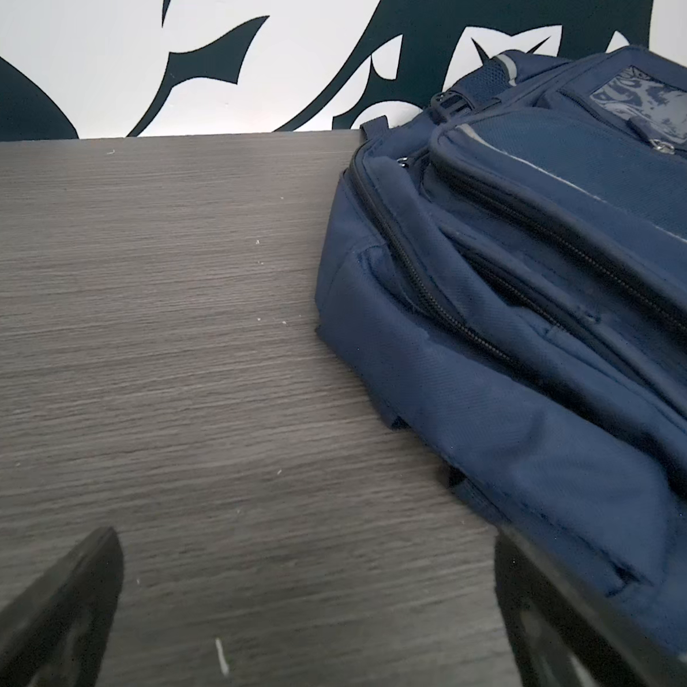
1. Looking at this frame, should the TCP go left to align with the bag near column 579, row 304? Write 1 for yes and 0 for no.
0
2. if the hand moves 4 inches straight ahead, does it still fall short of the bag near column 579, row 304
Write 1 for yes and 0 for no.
0
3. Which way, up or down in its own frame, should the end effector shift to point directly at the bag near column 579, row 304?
up
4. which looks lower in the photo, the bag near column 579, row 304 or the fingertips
the fingertips
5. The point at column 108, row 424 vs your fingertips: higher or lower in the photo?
higher
